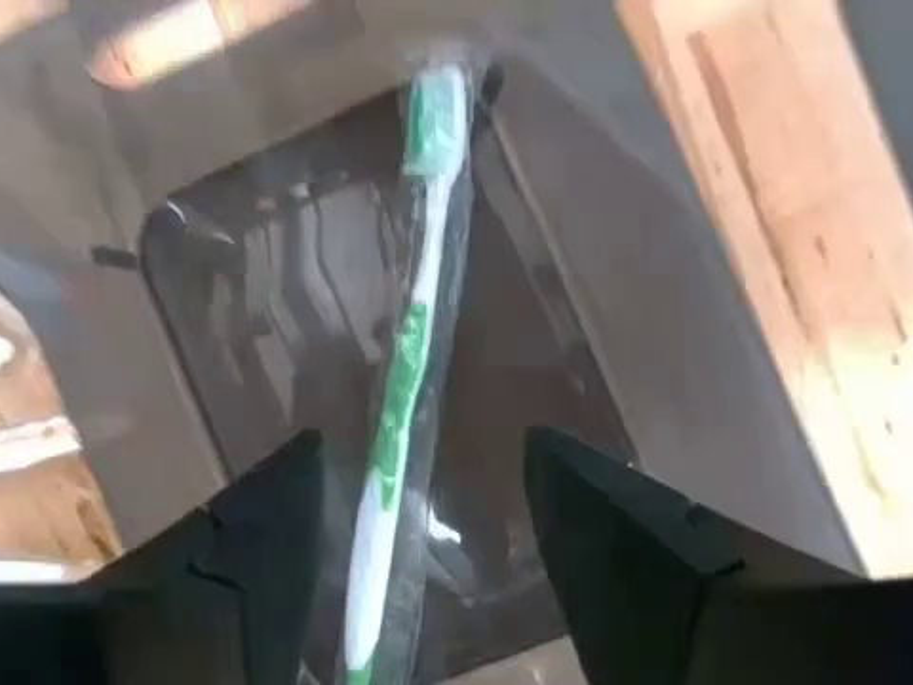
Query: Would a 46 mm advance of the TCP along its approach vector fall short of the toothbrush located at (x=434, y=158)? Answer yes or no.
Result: yes
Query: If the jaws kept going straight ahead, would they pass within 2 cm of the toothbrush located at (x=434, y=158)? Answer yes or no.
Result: no
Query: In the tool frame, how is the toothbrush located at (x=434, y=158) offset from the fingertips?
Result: 6 mm right / 44 mm up / 84 mm forward
